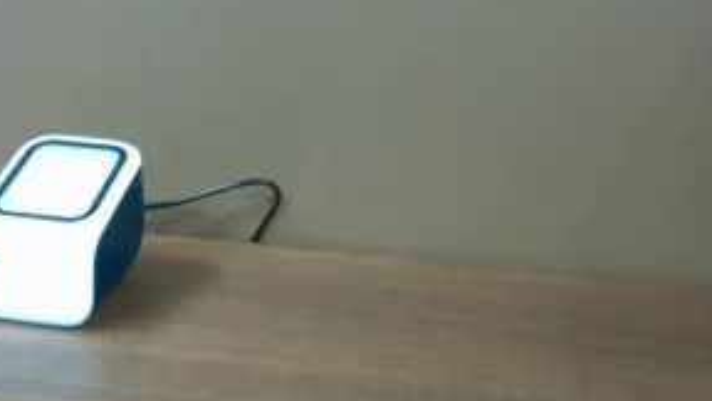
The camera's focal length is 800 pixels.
Estimate how far from the lens the point at (x=648, y=285) is. Measure in meters.
0.626 m

Guess how far the point at (x=295, y=194) is from the lens. Measure in meters.
0.647 m

Can you estimate how far the point at (x=532, y=139) is from the point at (x=107, y=350) in meters?
0.342 m

the depth at the point at (x=107, y=330) in meters?
0.510 m

